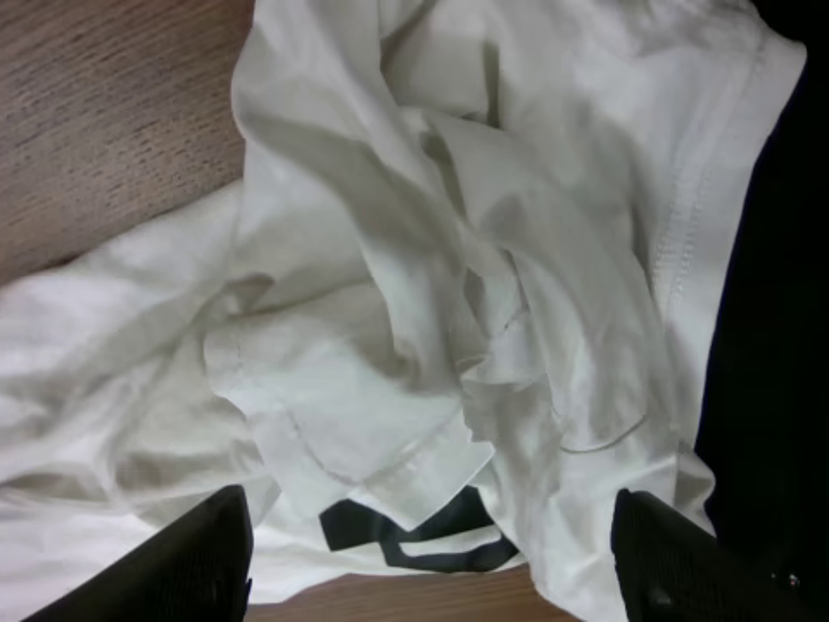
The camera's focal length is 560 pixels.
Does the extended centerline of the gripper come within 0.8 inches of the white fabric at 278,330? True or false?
False
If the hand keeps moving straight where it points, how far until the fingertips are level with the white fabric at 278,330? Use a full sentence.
The approach depth from the fingertips to the white fabric at 278,330 is about 78 millimetres.
